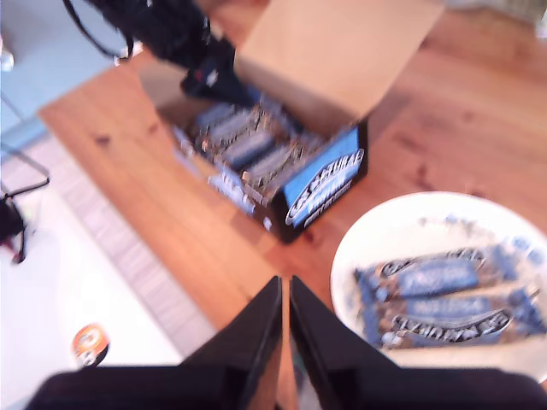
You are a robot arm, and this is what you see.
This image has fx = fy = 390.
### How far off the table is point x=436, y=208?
0.027 m

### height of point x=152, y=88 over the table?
0.107 m

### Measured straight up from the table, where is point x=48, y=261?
0.017 m

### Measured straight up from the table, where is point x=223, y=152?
0.040 m

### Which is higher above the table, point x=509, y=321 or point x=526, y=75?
Point x=509, y=321

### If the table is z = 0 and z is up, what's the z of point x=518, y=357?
0.018 m

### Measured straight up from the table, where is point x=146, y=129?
0.000 m

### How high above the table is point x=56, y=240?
0.018 m

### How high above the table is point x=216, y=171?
0.074 m

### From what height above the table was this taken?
0.361 m

